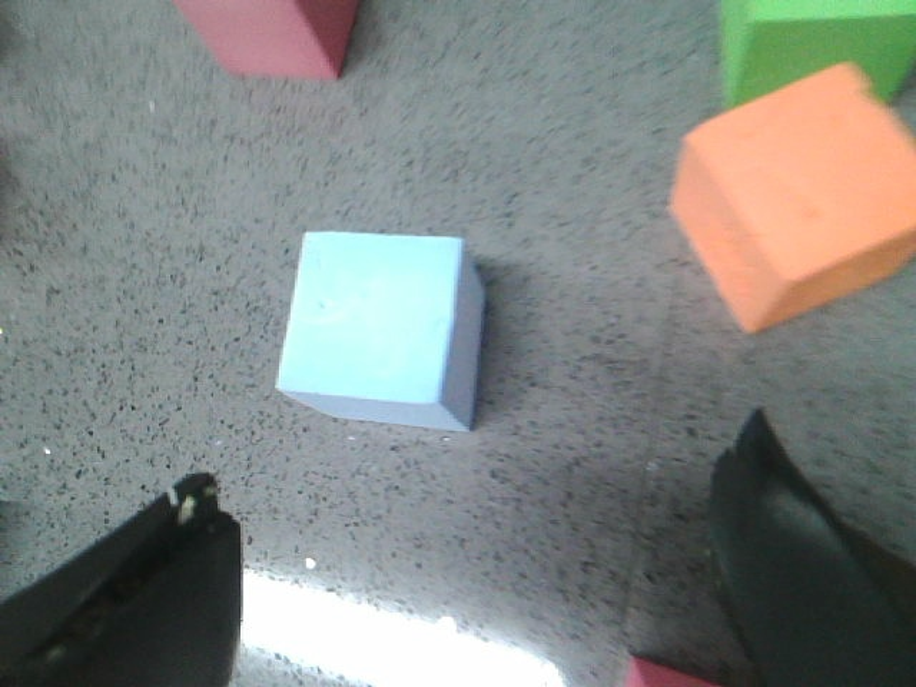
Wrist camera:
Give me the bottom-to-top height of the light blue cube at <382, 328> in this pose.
I'd say 0.059 m.
